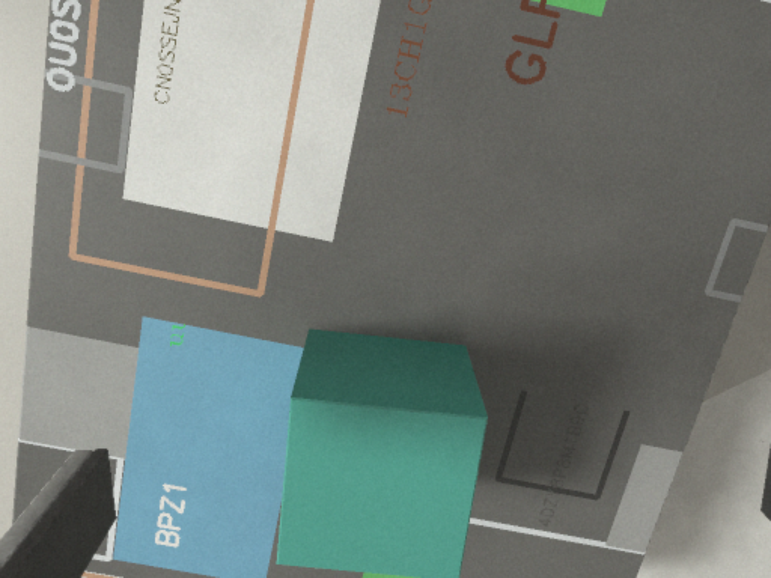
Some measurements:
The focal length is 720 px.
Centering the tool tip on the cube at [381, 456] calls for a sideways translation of 10 mm left.
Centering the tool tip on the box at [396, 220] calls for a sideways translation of 5 mm left.
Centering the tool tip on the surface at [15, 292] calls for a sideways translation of 141 mm left.
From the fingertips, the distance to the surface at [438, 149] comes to 90 mm.
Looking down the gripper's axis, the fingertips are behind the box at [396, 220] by 76 mm.
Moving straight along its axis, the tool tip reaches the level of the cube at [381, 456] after 34 mm.
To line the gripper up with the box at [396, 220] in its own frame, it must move 30 mm up.
